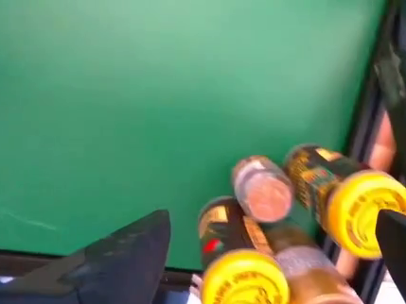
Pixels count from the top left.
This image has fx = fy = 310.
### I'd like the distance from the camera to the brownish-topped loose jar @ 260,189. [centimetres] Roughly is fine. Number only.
22

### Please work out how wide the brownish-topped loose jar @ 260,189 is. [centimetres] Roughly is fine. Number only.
4

